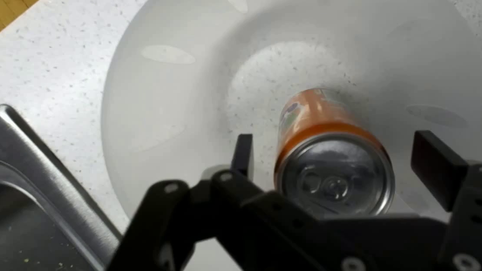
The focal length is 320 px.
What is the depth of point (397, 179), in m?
0.256
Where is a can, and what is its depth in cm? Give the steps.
Pixel: (334, 175)
Edge pixels: (277, 153), (386, 153)
Apparent size = 386 − 277 = 109 px
True size ≈ 5.0 cm
Distance from the camera = focal length × true size / apparent size = 320 × 5.0 / 109 = 14.7 cm
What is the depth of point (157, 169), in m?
0.199
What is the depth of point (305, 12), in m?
0.228
